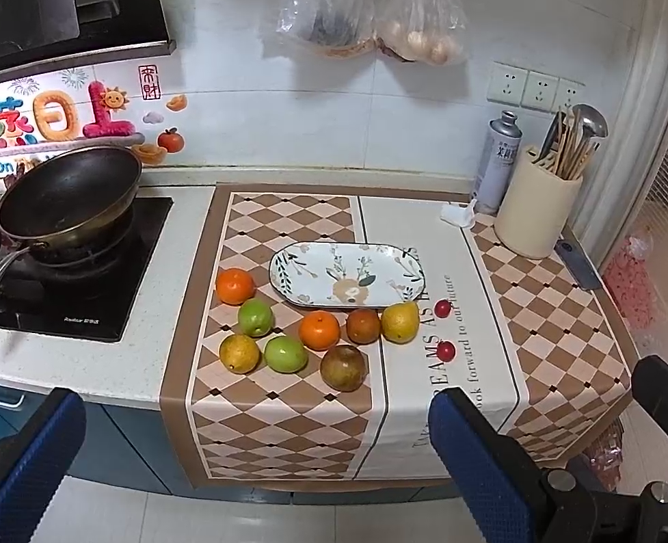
Prompt: Depth check: is the point at 89,463 in front of the point at 578,37 from the camera's point of view?
[A] No
[B] Yes
Response: [A]

Prompt: Depth check: is the point at 143,65 in front of the point at 300,172 from the camera's point of view?
[A] No
[B] Yes
Response: [B]

Prompt: Depth check: is the point at 420,481 in front of the point at 397,376 from the camera's point of view?
[A] No
[B] Yes
Response: [A]

Prompt: What's the length of the vector from the point at 185,201 to the point at 420,481?
[A] 80.4 centimeters
[B] 38.5 centimeters
[C] 168.3 centimeters
Response: [A]

